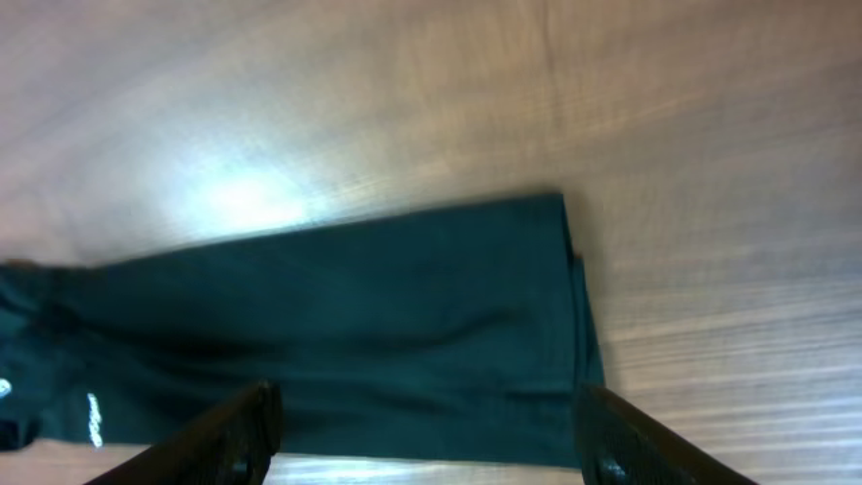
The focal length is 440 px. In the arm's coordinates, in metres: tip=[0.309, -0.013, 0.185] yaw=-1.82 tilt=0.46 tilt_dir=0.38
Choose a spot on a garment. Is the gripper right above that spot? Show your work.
Garment: pixel (411, 321)
Where the gripper would land: (512, 280)
Offset right in the picture ≈ -0.068 m
Offset up in the picture ≈ -0.032 m
Picture right, in the arm's axes = (cos(yaw), sin(yaw)) = (cos(-1.82), sin(-1.82)) = (-0.247, -0.969)
Picture up, in the arm's axes = (-sin(yaw), cos(yaw)) = (0.969, -0.247)
Move = offset right * picture right + offset up * picture up = -0.068 * (-0.247, -0.969) + (-0.032) * (0.969, -0.247) = (-0.014, 0.074) m
Goal = tip + move = (0.309, -0.013) + (-0.014, 0.074) = (0.295, 0.061) m
Distance to move = sqrt((-0.014)^2 + 0.074^2) = 0.075 m
Lined up (within 0.02 m)? 0.075 >= 0.02, so no
